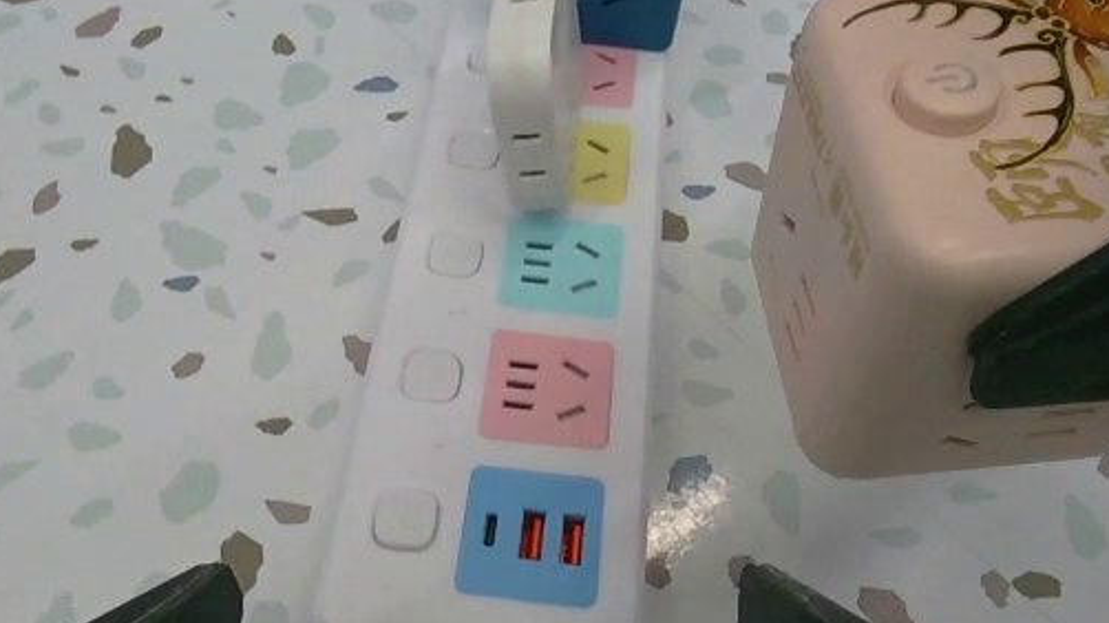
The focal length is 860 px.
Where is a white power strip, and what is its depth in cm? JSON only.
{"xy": [487, 551], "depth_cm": 20.8}
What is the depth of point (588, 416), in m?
0.23
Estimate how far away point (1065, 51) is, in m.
0.11
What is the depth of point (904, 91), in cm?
10.8
